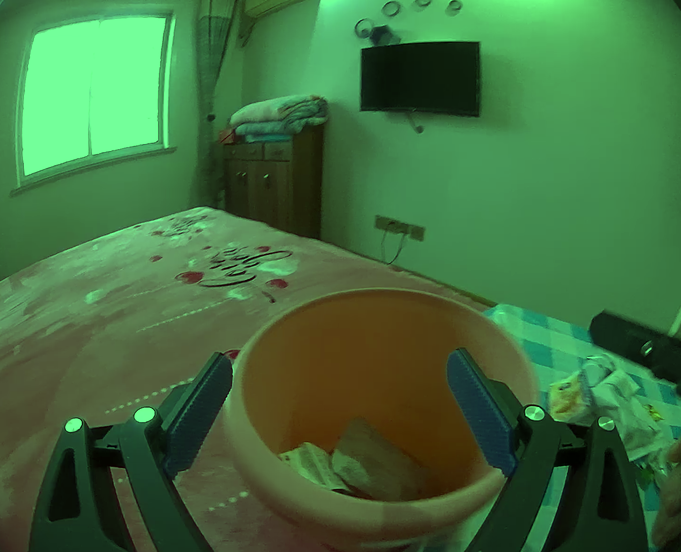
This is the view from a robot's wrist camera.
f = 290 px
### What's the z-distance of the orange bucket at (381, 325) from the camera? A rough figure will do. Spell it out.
Twenty-four centimetres.

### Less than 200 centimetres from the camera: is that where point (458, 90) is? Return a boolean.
True

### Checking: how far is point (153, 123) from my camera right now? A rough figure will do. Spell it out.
One hundred seventy-nine centimetres.

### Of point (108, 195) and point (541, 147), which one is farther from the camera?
Point (108, 195).

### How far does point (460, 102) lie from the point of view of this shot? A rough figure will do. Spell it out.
One hundred thirteen centimetres.

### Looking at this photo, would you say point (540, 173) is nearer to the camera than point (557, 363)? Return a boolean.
False

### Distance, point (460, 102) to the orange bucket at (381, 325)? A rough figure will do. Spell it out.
One hundred thirty-seven centimetres.

